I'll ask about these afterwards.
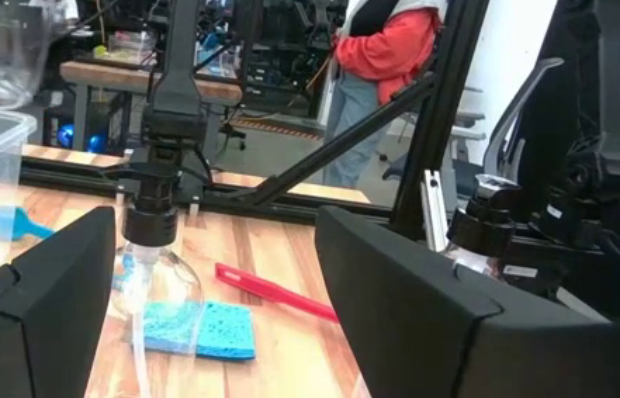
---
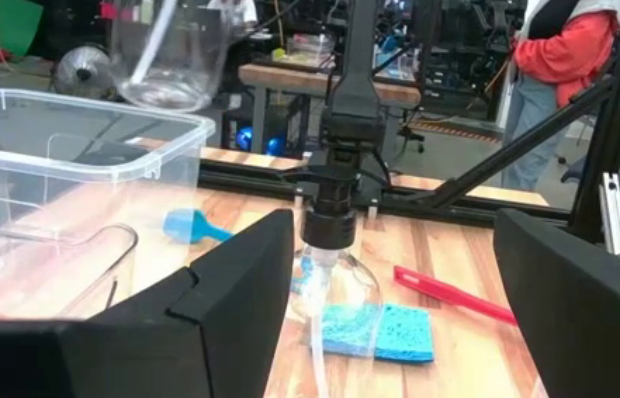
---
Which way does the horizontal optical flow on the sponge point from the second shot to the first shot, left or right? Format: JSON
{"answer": "left"}
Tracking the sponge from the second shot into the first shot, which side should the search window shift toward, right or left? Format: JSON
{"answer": "left"}
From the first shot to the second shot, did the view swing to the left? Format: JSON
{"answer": "yes"}
